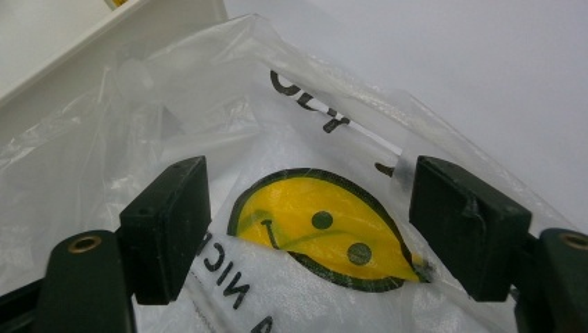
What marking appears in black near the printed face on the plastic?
Printed letters
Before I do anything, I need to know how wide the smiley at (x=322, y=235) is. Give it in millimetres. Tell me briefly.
About 52 mm.
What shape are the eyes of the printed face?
The eyes are round dots.
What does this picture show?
A crumpled, see-through plastic bag printed with a yellow smiley face and black letters lies on a white surface between two black gripper fingers.
